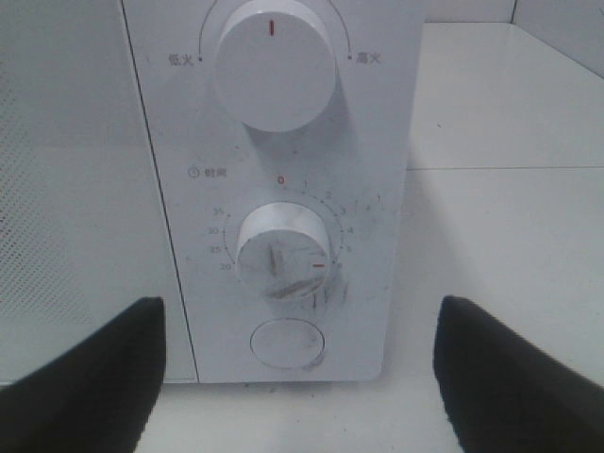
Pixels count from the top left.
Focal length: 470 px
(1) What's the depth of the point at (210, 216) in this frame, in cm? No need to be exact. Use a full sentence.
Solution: Along the camera's viewing axis, the point at (210, 216) is 19 cm out.
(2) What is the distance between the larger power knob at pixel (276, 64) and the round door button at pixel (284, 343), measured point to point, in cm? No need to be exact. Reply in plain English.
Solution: Straight-line distance, the larger power knob at pixel (276, 64) to the round door button at pixel (284, 343): 14 cm.
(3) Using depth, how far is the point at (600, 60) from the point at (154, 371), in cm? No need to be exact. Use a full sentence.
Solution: From the point at (600, 60) to the point at (154, 371) it is 77 cm.
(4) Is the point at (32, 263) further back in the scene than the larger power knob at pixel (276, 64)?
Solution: yes
